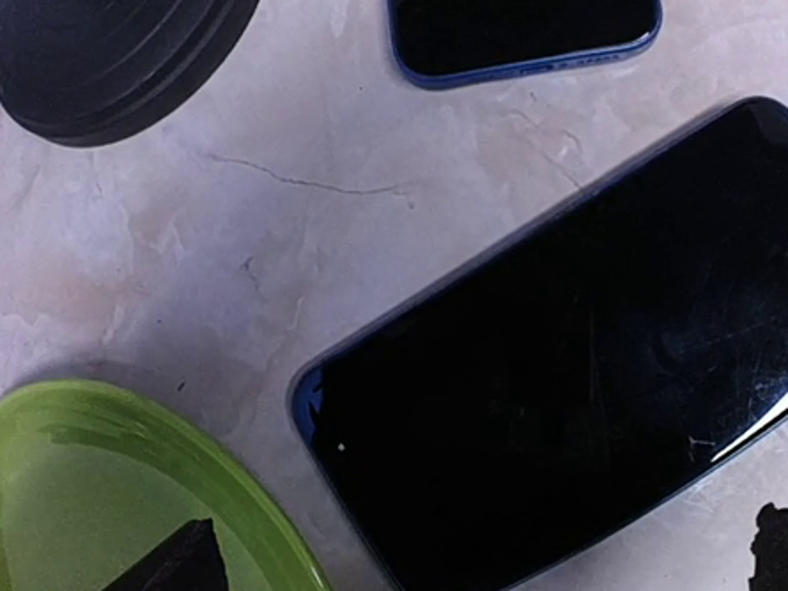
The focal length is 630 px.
If the left and right halves of the photo were swapped, would the part of the green plate at (80, 473) end up in the left half? Answer: No.
With x growing to the right, is centre_x minus the phone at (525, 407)'s x less than zero? Answer: Yes.
